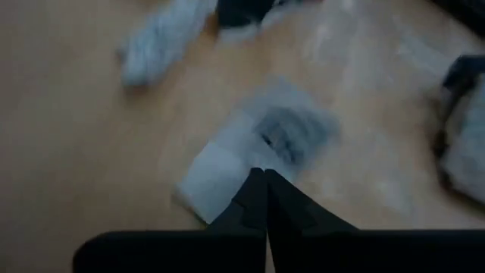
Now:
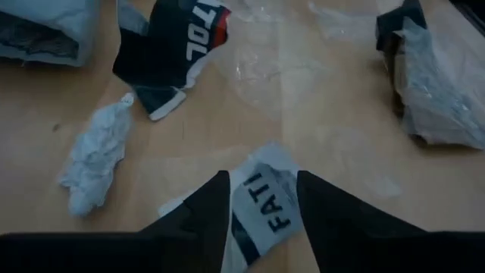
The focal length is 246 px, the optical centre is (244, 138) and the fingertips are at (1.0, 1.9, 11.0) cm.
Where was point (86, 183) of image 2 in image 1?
[148, 52]
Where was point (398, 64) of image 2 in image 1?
[460, 106]
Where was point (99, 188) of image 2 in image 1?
[156, 66]
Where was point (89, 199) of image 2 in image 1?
[145, 71]
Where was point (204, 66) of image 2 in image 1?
[287, 14]
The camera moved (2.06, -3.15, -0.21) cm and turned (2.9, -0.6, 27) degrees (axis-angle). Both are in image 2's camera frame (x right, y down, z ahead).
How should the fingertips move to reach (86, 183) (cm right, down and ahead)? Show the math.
In image 1: (148, 52)
Lens distortion: small
Corrected for the turn = (148, 52) rotated by (-2.9, 0.6, -27) degrees = (127, 117)
Shift in y = 117 - 183 = -66 px
Pixels from centre = 117 - 138 = -21 px
Depth = (focal length * move down - pixels from centre * move ahead) / shift = (246 * (-3.15) - (-21) * (-0.21)) / (-66) = (-774.9 - 4.41) / (-66) = -779.31 / (-66) = 11.8 cm
Right of the camera = (x - centre x) * depth / focal length = (86 - 244) * 11.8 / 246 = -7.6 cm
Down from the camera = (y - centre y) * depth / focal length = (183 - 138) * 11.8 / 246 = 2.2 cm
Offset = (right, down, depth) - fingertips = (-7.6, 2.2, 11.8) - (1.0, 1.9, 11.0) = (-8.6, 0.3, 0.8) cm
Would the fingertips close on that exact spot? no
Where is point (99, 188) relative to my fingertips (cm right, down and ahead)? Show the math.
In image 1: (156, 66)
Lens distortion: small
Corrected for the turn = (156, 66) rotated by (-2.9, 0.6, -27) degrees = (140, 125)
Shift in y = 125 - 188 = -63 px
Pixels from centre = 125 - 138 = -13 px
Depth = (focal length * move down - pixels from centre * move ahead) / shift = (246 * (-3.15) - (-13) * (-0.21)) / (-63) = (-774.9 - 2.73) / (-63) = -777.63 / (-63) = 12.3 cm
Right of the camera = (x - centre x) * depth / focal length = (99 - 244) * 12.3 / 246 = -7.2 cm
Down from the camera = (y - centre y) * depth / focal length = (188 - 138) * 12.3 / 246 = 2.5 cm
Offset = (right, down, depth) - fingertips = (-7.2, 2.5, 12.3) - (1.0, 1.9, 11.0) = (-8.2, 0.6, 1.3) cm
Would the fingertips close on that exact spot? no
